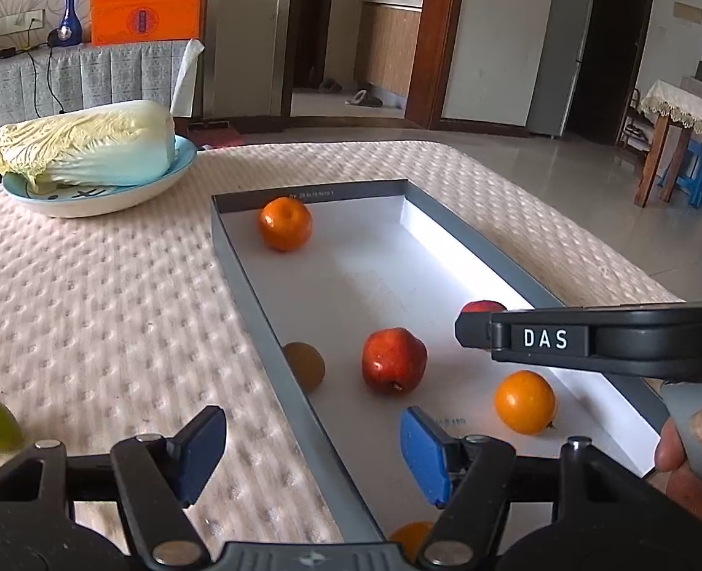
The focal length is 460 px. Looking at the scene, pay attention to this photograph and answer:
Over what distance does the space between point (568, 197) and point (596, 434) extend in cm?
226.3

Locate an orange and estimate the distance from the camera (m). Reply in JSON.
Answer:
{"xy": [525, 402], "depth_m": 0.212}

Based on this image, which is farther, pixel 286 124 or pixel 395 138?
pixel 395 138

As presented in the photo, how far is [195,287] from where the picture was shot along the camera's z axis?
29.9 centimetres

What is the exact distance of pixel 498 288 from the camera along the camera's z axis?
308 millimetres

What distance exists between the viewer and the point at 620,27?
3.091 meters

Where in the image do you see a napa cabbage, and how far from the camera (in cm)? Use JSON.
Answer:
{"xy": [88, 151], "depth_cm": 35.7}

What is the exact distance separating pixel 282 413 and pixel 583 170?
3.046 meters

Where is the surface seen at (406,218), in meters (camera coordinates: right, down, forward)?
(0.049, -0.059, 0.399)

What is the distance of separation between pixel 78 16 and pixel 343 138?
1457mm

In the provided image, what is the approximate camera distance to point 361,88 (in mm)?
3444

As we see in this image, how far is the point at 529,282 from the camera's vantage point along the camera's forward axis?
283 mm

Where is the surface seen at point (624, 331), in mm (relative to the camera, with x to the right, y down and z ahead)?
(84, 13, 122)

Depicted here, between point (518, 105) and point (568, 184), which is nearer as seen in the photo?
point (568, 184)

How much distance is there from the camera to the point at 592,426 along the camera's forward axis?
232mm

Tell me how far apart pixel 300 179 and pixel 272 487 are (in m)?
0.353

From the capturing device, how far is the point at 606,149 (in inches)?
138.36

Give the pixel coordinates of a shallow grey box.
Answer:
(254, 317)

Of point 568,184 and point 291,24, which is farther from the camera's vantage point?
point 568,184

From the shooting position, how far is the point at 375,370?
22.3 cm
